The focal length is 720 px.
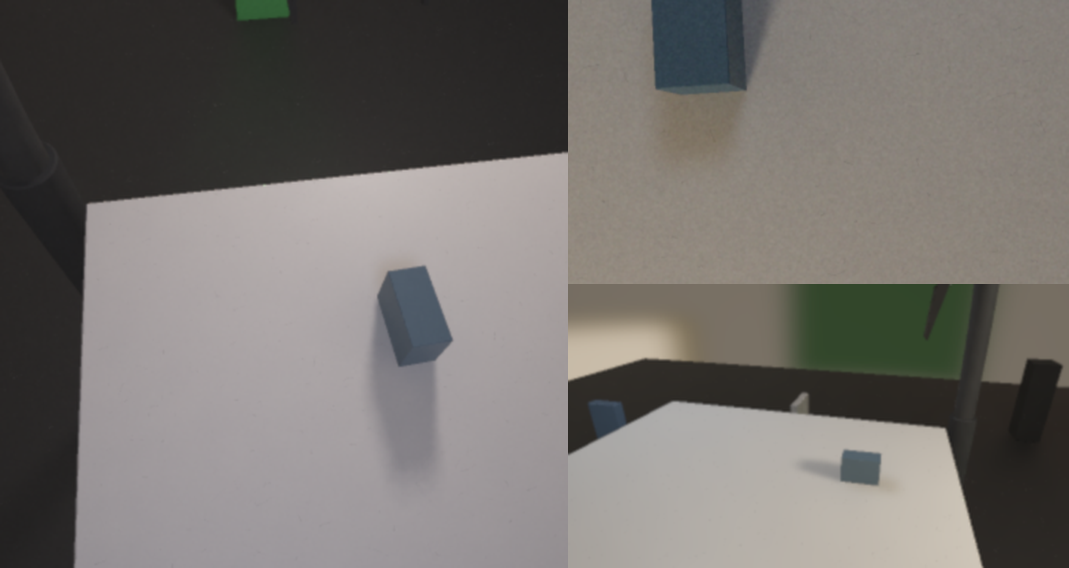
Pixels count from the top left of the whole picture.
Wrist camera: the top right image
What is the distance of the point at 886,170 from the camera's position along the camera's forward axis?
1.611 feet

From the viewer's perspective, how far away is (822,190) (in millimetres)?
494

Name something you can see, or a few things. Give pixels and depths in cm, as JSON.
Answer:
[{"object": "block", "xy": [696, 14], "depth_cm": 42.9}]

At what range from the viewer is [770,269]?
0.50 m

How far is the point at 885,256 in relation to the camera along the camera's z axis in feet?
1.61

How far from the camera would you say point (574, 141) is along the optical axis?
502 mm

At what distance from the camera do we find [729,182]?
0.50 metres

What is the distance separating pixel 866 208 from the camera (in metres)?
0.49
